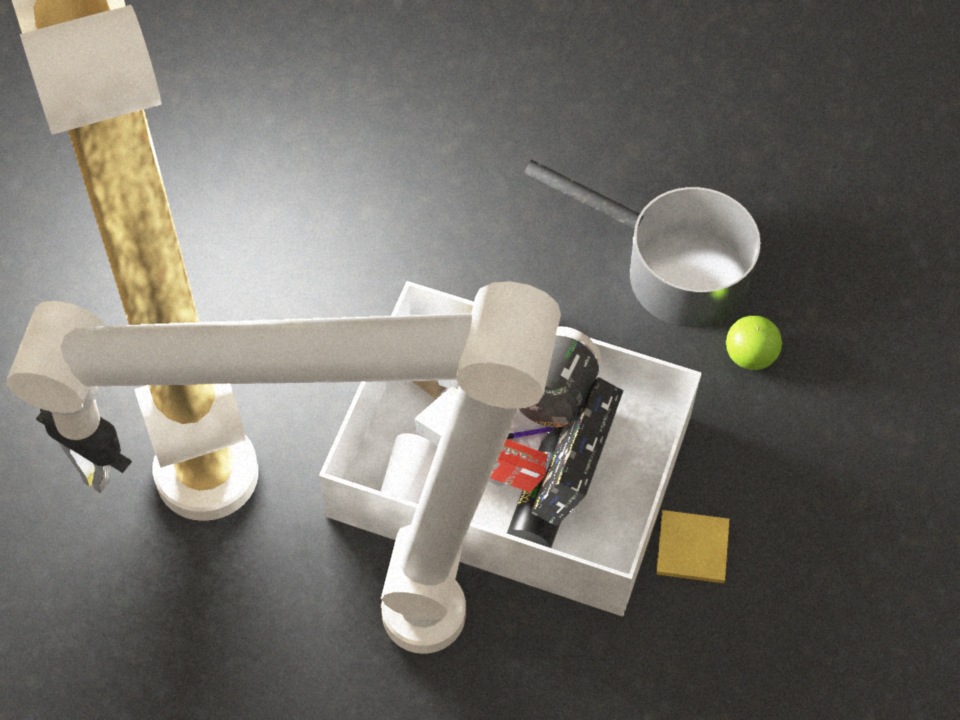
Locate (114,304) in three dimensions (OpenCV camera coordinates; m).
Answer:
(-0.502, -0.076, 2.392)

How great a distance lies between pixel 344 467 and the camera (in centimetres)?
223.3

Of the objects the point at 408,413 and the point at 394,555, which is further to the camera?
the point at 408,413

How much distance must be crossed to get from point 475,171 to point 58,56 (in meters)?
0.965

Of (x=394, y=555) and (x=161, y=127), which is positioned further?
(x=161, y=127)

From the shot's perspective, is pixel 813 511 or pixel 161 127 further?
pixel 161 127

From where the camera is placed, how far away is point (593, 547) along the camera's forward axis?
221.5cm

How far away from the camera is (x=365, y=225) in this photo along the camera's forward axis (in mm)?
2463

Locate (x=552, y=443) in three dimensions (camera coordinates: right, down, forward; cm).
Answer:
(9.3, 10.7, 222.5)

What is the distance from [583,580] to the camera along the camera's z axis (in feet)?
6.958

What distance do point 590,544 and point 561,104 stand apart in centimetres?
71.1

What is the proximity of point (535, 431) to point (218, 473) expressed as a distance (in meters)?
0.417

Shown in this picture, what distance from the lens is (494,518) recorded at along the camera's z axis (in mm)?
2234

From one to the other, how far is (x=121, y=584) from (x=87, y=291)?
0.444 metres

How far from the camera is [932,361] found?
236.2 cm

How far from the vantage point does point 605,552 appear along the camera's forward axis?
2.212 meters

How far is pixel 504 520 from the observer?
2232 mm
